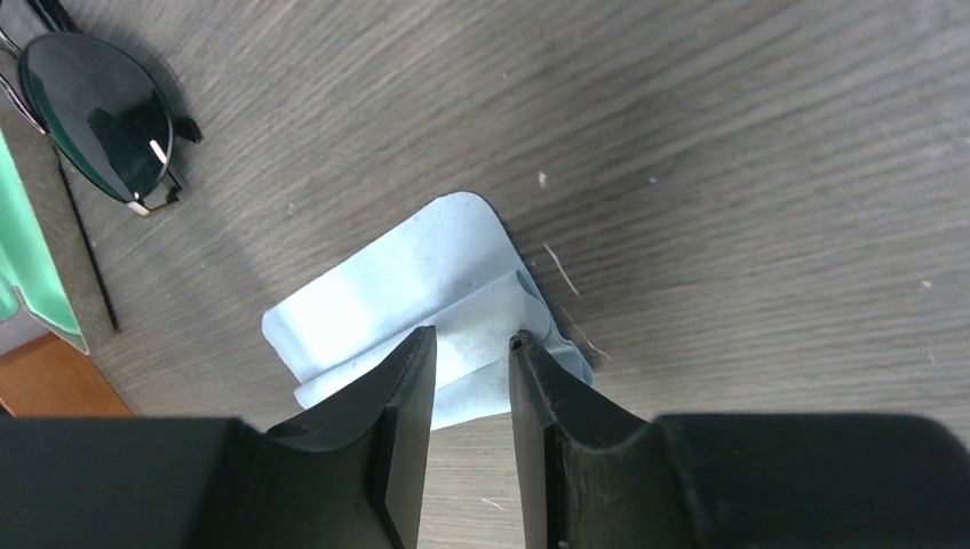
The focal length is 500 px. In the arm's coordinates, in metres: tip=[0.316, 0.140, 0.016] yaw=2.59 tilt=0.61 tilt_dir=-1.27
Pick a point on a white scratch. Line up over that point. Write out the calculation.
White scratch: pixel (554, 256)
Spot straight below the gripper: (475, 334)
Error right in the picture ≈ 0.022 m
Error up in the picture ≈ 0.030 m
Picture right, in the arm's axes = (cos(yaw), sin(yaw)) = (cos(2.59), sin(2.59)) = (-0.852, 0.524)
Picture up, in the arm's axes = (-sin(yaw), cos(yaw)) = (-0.524, -0.852)
Move = error right × picture right + error up × picture up = 0.022 × (-0.852, 0.524) + 0.030 × (-0.524, -0.852) = (-0.034, -0.014) m
Target = tip + move = (0.316, 0.140) + (-0.034, -0.014) = (0.282, 0.126) m
Length of the move = √((-0.034)² + (-0.014)²) = 0.037 m
Lined up to begin with (within 0.02 m)? 0.037 ≥ 0.02, so no
